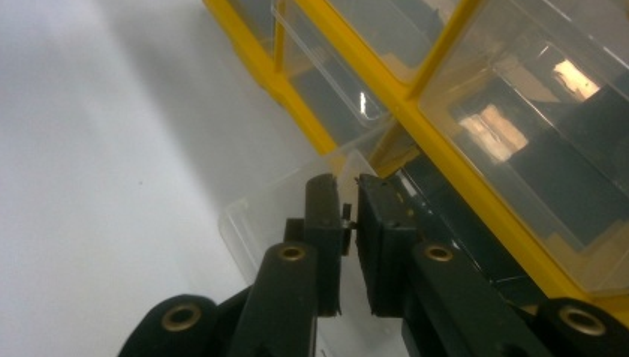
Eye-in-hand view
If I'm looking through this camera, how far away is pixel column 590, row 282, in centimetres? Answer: 13.0
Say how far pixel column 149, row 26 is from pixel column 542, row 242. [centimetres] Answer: 36.4
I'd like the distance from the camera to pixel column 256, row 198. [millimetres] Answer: 150
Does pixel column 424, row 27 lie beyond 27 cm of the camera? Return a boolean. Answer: false
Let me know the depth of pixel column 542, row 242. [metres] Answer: 0.139
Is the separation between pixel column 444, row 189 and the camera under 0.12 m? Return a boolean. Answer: false
